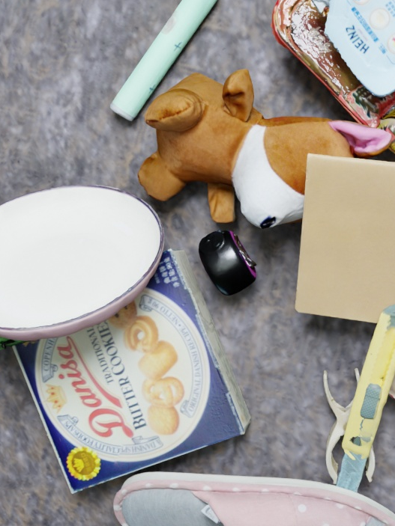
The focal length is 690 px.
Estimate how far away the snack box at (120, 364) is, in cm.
64.8
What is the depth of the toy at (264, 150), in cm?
58.4
